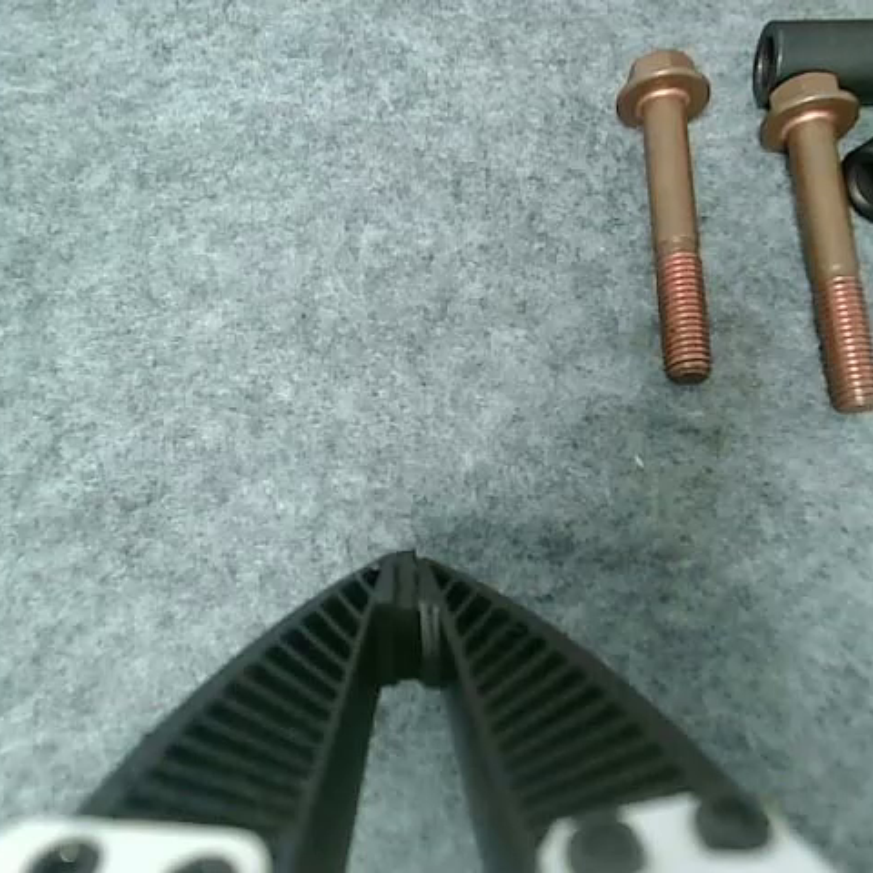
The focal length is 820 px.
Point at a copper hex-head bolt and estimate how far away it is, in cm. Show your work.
Location: (664, 91)
Endpoints: (662, 51), (664, 366)
Apparent size = √((664 - 662)² + (366 - 51)²) = 315 px
Physical size ≈ 7.1 cm
Distance = focal length · physical size / apparent size = 820 · 7.1 / 315 = 18.5 cm
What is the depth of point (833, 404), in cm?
17.0
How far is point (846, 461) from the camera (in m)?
0.17
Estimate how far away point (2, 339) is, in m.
0.18
